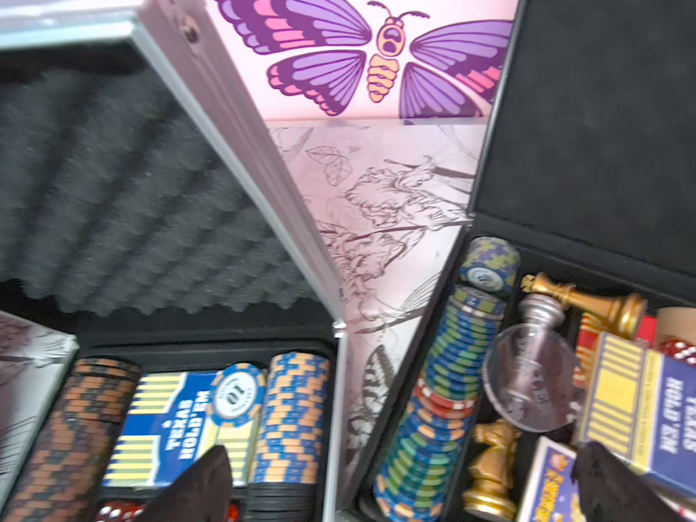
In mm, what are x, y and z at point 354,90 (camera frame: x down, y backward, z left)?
(-188, -438, -11)

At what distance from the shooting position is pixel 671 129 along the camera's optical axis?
21.5 centimetres

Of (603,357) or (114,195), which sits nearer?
(114,195)

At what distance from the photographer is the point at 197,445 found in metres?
0.257

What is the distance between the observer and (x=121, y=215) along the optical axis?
0.188m

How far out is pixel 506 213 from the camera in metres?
0.281

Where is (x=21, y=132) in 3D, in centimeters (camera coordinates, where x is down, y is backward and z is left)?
(-4.2, -14.8, 11.2)

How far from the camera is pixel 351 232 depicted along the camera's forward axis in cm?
35.4

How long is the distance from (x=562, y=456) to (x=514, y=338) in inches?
2.71

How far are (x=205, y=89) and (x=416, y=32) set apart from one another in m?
0.333

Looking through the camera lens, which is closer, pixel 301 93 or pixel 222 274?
pixel 222 274

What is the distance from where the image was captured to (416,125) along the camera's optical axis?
1.356ft

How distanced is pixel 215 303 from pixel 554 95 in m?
0.282

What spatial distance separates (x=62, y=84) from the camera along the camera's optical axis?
12.9cm

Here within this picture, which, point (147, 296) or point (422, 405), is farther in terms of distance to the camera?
point (147, 296)

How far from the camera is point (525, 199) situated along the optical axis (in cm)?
27.2

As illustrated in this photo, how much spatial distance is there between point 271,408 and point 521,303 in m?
0.181

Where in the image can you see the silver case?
(28,12)
